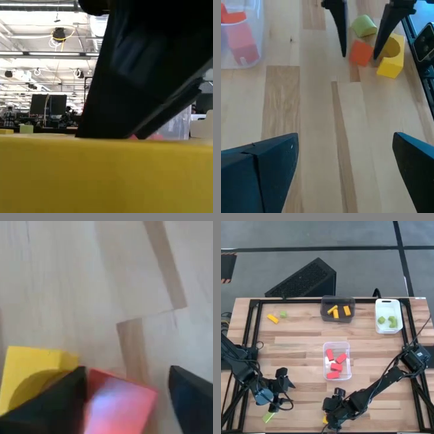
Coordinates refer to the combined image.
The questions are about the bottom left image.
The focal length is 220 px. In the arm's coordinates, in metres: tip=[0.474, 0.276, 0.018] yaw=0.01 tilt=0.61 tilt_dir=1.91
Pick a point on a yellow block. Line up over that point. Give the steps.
Yellow block: pixel (36, 377)
Going straight down, the gripper lands at: (132, 377)
Offset right in the picture: about -0.044 m
Offset up in the picture: about -0.002 m
Picture right, in the arm's axes = (cos(yaw), sin(yaw)) = (cos(0.01), sin(0.01)) = (1.000, 0.010)
Picture up, in the arm's axes = (-sin(yaw), cos(yaw)) = (-0.010, 1.000)
Move = offset right * picture right + offset up * picture up = -0.044 * (1.000, 0.010) + (-0.002) * (-0.010, 1.000) = (-0.044, -0.002) m
New position = tip + move = (0.474, 0.276) + (-0.044, -0.002) = (0.430, 0.274) m
Length of the move = sqrt((-0.044)^2 + (-0.002)^2) = 0.044 m
Lined up before the move (within 0.02 m)? 0.044 >= 0.02, so no
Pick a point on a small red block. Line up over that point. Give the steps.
Small red block: pixel (118, 411)
Going straight down, the gripper lands at: (132, 377)
Offset right in the picture: about -0.004 m
Offset up in the picture: about -0.017 m
Picture right, in the arm's axes = (cos(yaw), sin(yaw)) = (cos(0.01), sin(0.01)) = (1.000, 0.010)
Picture up, in the arm's axes = (-sin(yaw), cos(yaw)) = (-0.010, 1.000)
Move = offset right * picture right + offset up * picture up = -0.004 * (1.000, 0.010) + (-0.017) * (-0.010, 1.000) = (-0.004, -0.017) m
New position = tip + move = (0.474, 0.276) + (-0.004, -0.017) = (0.470, 0.259) m
Length of the move = sqrt((-0.004)^2 + (-0.017)^2) = 0.017 m
Lined up before the move (within 0.02 m)? 0.017 < 0.02, so yes
